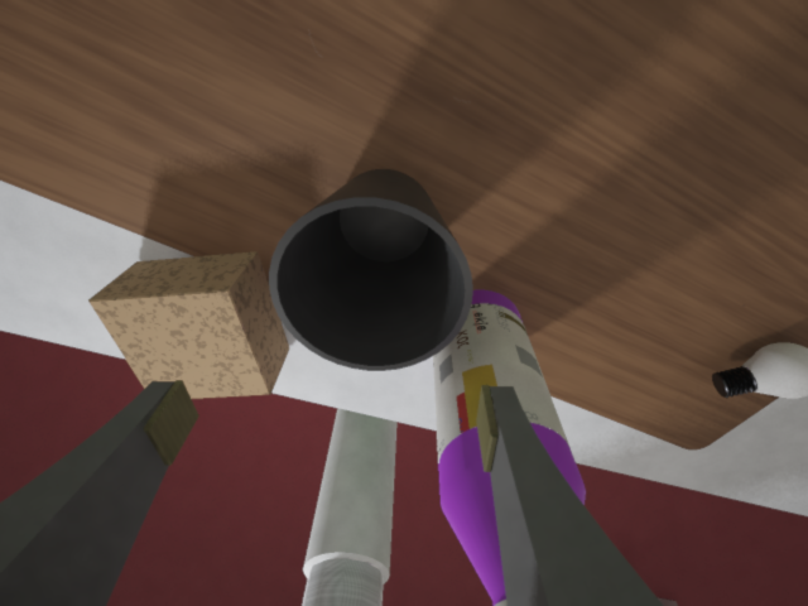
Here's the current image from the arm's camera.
What's the remaining forward stroke to the bulb?
A) 0.112 m B) 0.196 m
A)
How far is the bulb displaced sideways from the gripper fingers?
A) left: 0.235 m B) right: 0.235 m
B)
Estimate depth: the bottle.
A) 0.369 m B) 0.182 m C) 0.747 m D) 0.090 m
B)
